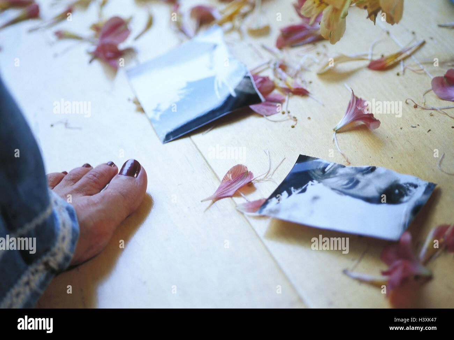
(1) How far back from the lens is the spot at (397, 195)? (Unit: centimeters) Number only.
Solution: 35.7
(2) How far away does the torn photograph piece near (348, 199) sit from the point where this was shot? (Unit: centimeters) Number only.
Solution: 36.0
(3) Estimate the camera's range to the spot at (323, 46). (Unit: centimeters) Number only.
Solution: 49.0
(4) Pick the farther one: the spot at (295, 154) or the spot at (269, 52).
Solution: spot at (269, 52)
